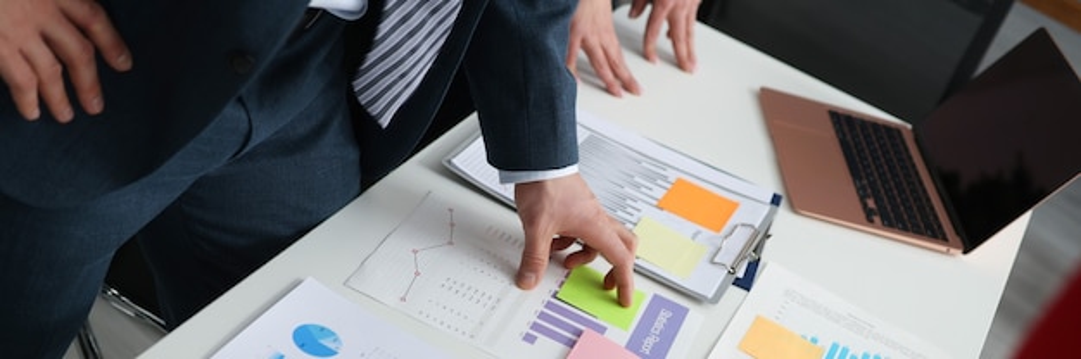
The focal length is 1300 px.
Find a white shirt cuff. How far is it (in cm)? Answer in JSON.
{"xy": [536, 175], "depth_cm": 125.2}
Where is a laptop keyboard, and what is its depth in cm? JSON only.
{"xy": [886, 176], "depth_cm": 148.0}
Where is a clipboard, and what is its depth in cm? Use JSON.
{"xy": [658, 204], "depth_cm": 136.8}
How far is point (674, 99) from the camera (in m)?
1.555
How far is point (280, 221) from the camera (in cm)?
135.7
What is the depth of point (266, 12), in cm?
102.1
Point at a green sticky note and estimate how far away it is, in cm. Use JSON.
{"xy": [598, 297], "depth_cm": 123.9}
